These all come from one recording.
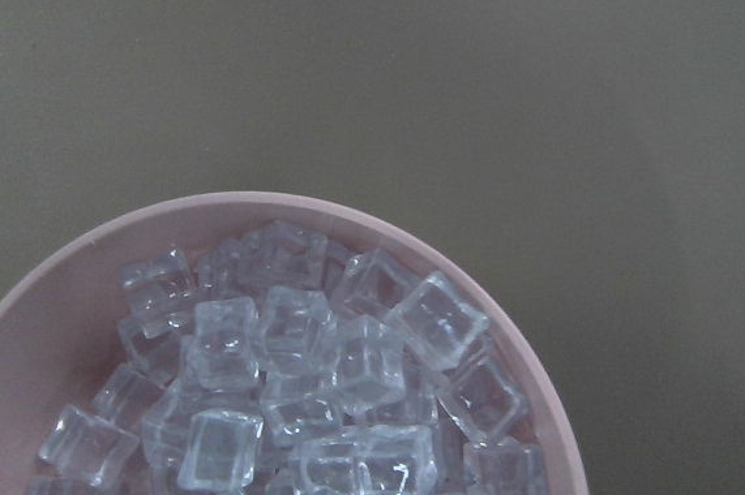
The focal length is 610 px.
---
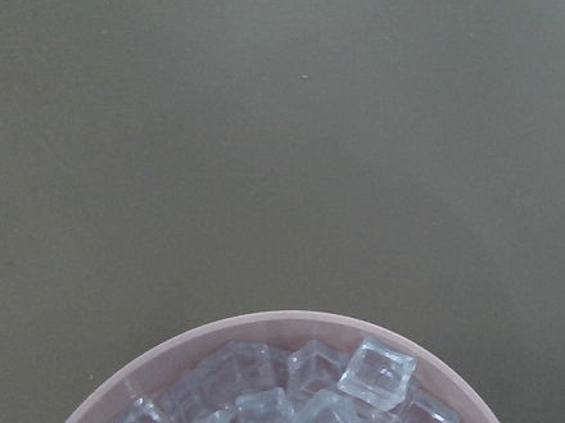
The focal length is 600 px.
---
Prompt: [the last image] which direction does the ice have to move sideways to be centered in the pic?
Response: Left.

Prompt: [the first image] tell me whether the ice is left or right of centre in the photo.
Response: Left.

